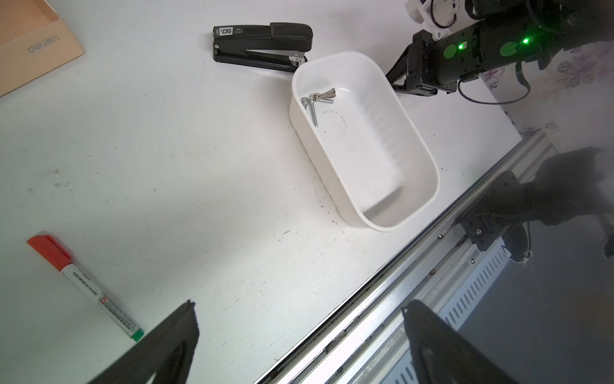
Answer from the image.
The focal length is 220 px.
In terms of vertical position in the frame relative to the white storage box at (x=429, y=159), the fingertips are further down.
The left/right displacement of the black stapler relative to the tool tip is 6.1 centimeters left.
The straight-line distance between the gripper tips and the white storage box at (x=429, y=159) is 31.4 centimeters.
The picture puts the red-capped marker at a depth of 21.9 centimeters.
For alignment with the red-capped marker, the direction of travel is left.
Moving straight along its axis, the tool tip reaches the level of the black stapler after 31.6 centimeters.
